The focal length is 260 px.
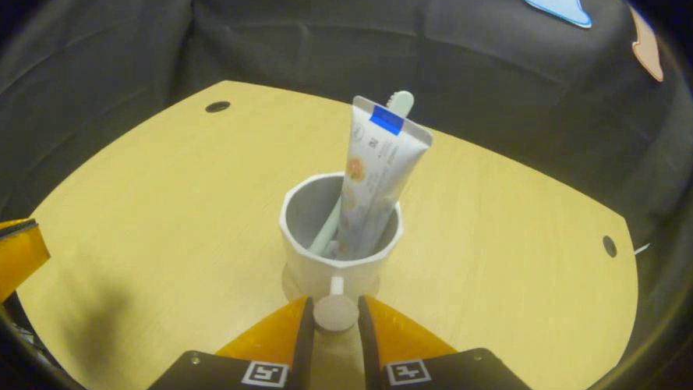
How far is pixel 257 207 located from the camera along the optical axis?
0.993 feet

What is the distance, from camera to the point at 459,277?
0.26 m

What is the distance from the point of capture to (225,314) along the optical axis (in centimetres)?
20.3

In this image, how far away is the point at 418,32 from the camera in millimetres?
375

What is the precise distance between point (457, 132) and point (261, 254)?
463 millimetres

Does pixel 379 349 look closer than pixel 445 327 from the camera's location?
Yes

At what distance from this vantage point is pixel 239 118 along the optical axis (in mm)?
452

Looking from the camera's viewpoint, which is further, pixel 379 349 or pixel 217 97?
pixel 217 97

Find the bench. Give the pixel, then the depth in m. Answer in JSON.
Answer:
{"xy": [164, 218], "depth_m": 0.275}

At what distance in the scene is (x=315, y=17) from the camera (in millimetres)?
427

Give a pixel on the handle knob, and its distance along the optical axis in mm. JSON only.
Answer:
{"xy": [336, 311], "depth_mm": 122}

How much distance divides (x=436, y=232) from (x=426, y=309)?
115 millimetres

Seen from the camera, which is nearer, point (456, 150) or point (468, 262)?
point (468, 262)

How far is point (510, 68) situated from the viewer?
0.34m

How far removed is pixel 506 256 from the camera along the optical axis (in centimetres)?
28.4

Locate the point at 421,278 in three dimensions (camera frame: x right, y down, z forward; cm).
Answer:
(8.5, 10.7, 26.0)

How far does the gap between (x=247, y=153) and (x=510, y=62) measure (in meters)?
0.51

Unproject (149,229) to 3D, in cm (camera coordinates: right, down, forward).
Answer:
(-26.5, 5.4, 25.8)

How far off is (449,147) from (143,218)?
1.763ft
